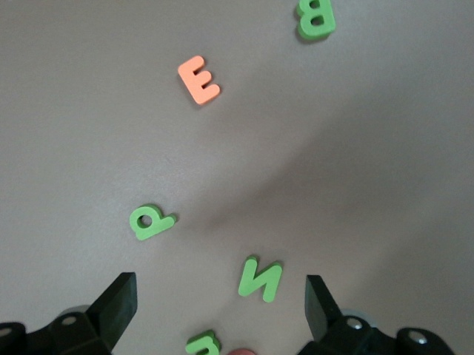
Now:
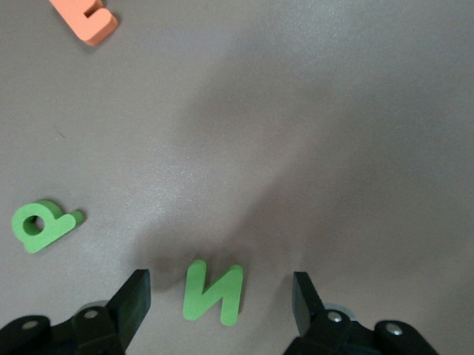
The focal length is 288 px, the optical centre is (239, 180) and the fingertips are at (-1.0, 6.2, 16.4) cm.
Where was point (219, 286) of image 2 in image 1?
[265, 275]
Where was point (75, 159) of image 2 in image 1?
[178, 179]
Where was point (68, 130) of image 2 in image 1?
[176, 160]
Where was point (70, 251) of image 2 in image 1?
[166, 242]
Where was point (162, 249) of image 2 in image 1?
[228, 247]
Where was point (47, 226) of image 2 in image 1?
[154, 223]
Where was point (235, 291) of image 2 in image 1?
[275, 279]
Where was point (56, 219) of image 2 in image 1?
[161, 219]
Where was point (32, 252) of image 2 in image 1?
[141, 240]
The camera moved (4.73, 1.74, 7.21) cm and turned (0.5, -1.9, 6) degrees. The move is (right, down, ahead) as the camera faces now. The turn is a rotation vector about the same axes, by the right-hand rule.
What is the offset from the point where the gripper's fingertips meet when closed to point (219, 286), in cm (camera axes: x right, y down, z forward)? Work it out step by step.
Match in image 1: (265, 275)
Lens distortion: small
Without the rotation = (265, 275) rotated by (-0.5, 1.9, -6) degrees = (285, 274)
Shift in x = 285 - 219 = 66 px
Pixels from centre = 285 - 239 = 46 px
Depth = (focal length * move right - pixels from centre * move ahead) / shift = (288 * 4.73 - 46 * 7.21) / 66 = (1362.24 - 331.66) / 66 = 1030.58 / 66 = 15.6 cm
Right of the camera = (x - centre x) * depth / focal length = (219 - 239) * 15.6 / 288 = -1.1 cm
Down from the camera = (y - centre y) * depth / focal length = (286 - 180) * 15.6 / 288 = 5.7 cm
From the fingertips = (right, down, depth) - fingertips = (-1.1, 5.7, 15.6) - (-1.0, 6.2, 16.4) = (-0.1, -0.5, -0.8) cm
If I closed now, would that point be between the fingertips? yes
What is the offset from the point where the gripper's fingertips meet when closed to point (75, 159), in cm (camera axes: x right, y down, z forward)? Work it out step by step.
Match in image 1: (178, 179)
Lens distortion: small
Without the rotation = (178, 179) rotated by (-0.5, 1.9, -6) degrees = (188, 187)
Shift in x = 188 - 75 = 113 px
Pixels from centre = 188 - 239 = -51 px
Depth = (focal length * move right - pixels from centre * move ahead) / shift = (288 * 4.73 - (-51) * 7.21) / 113 = (1362.24 - (-367.71)) / 113 = 1729.95 / 113 = 15.3 cm
Right of the camera = (x - centre x) * depth / focal length = (75 - 239) * 15.3 / 288 = -8.7 cm
Down from the camera = (y - centre y) * depth / focal length = (159 - 180) * 15.3 / 288 = -1.1 cm
From the fingertips = (right, down, depth) - fingertips = (-8.7, -1.1, 15.3) - (-1.0, 6.2, 16.4) = (-7.7, -7.3, -1.1) cm
If I closed now, would that point be between the fingertips? no
